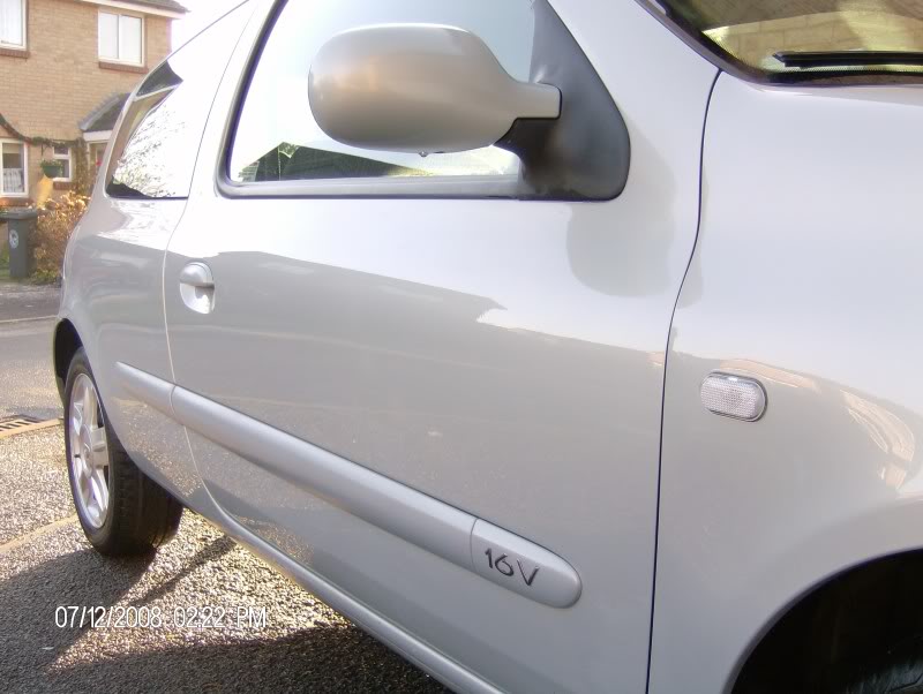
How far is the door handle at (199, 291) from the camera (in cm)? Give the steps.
Edge pixels: (196, 261), (196, 312)
True size ≈ 10.0 cm
Apparent size = 312 - 261 = 51 px
Focal length ≈ 960 px
Distance from the camera = focal length * true size / apparent size = 960 * 10.0 / 51 = 188.2 cm
